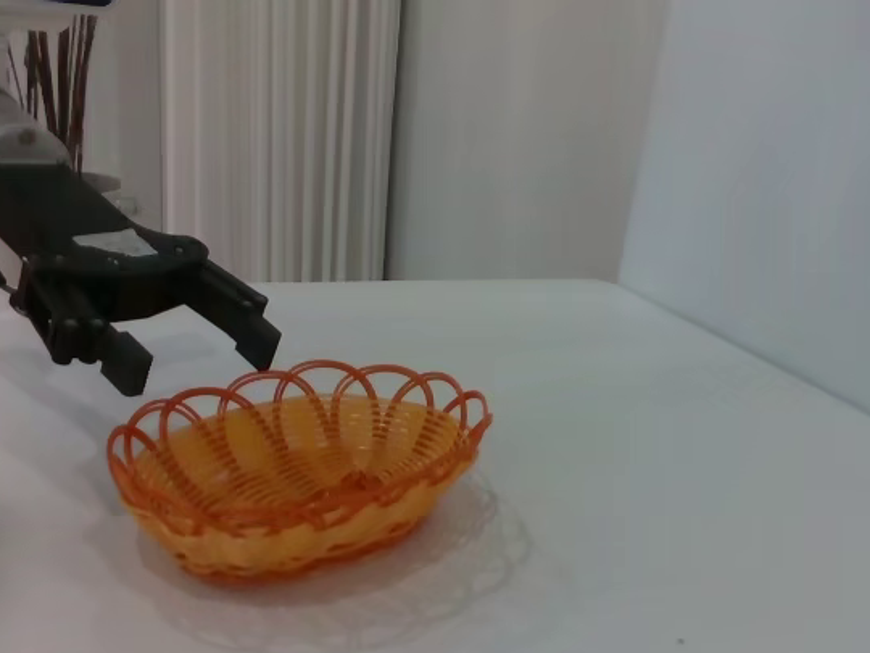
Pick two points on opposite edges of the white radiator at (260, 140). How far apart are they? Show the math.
Real span ≈ 37.3 cm
Edge pixels: (165, 140), (390, 140)
Span in pixels = 390 - 165 = 225 px
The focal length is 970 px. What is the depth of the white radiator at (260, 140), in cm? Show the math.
Depth = focal length * real span / span in pixels = 970 * 37.3 / 225 = 160.8 cm
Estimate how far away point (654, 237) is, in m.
0.786
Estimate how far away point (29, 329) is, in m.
0.605
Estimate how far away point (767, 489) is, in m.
0.464
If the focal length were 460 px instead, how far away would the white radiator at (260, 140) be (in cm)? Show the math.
Depth = focal length * real span / span in pixels = 460 * 37.3 / 225 = 76.3 cm
